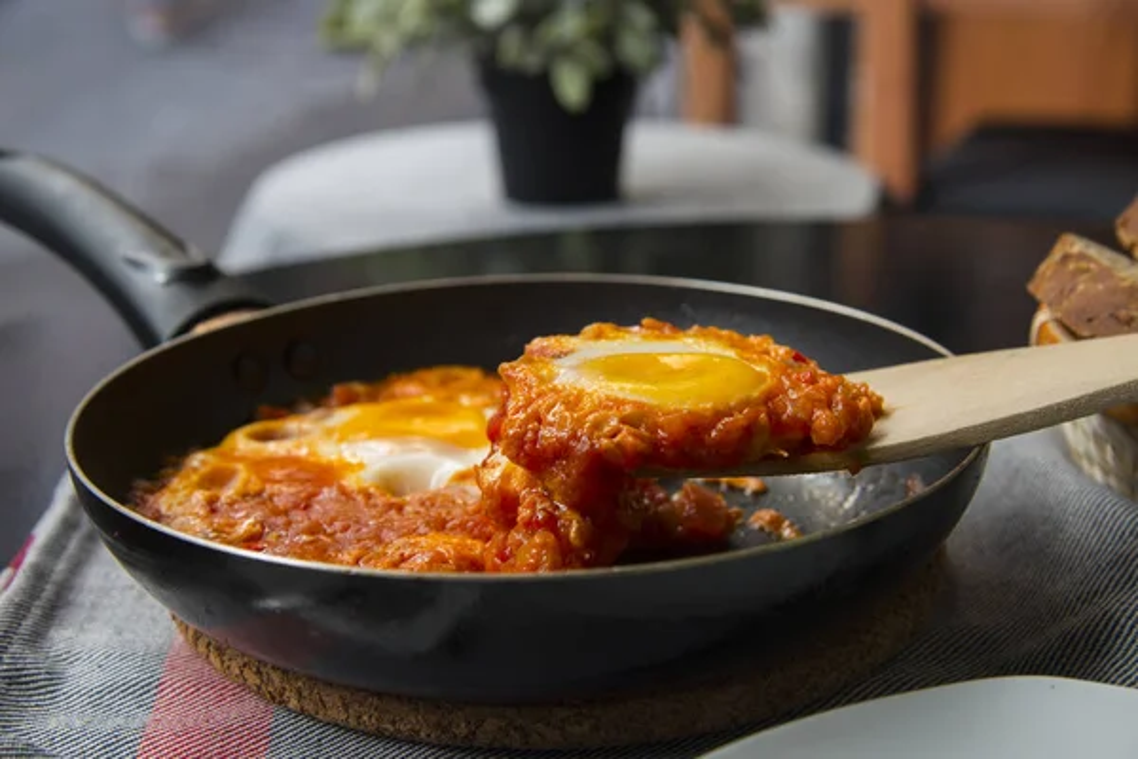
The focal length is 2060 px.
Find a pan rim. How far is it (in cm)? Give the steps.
Position in the image: (520, 575)
Edge pixels: (65, 446), (983, 446)
Size in pixels = 983 - 65 = 918 px
True size ~ 21.4 cm
Distance from the camera = focal length * true size / size in pixels = 2060 * 21.4 / 918 = 48.0 cm
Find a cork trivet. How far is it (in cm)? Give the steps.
Position in the image: (630, 710)
Edge pixels: (226, 676), (920, 625)
Size in pixels = sqrt((920 - 226)**2 + (676 - 625)**2) = 696 px
True size ~ 17.9 cm
Distance from the camera = focal length * true size / size in pixels = 2060 * 17.9 / 696 = 53.0 cm
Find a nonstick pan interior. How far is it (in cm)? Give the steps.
Position in the image: (494, 610)
Edge pixels: (76, 481), (964, 503)
Size in pixels = sqrt((964 - 76)**2 + (503 - 481)**2) = 888 px
True size ~ 22.2 cm
Distance from the camera = focal length * true size / size in pixels = 2060 * 22.2 / 888 = 51.5 cm
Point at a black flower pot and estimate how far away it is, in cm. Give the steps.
Position in the image: (558, 137)
Edge pixels: (482, 86), (619, 167)
Size in pixels = sqrt((619 - 482)**2 + (167 - 86)**2) = 159 px
True size ~ 9.5 cm
Distance from the camera = focal length * true size / size in pixels = 2060 * 9.5 / 159 = 123.1 cm
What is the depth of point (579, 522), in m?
0.54
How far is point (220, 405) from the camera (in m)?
0.69
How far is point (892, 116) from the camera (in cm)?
164.1
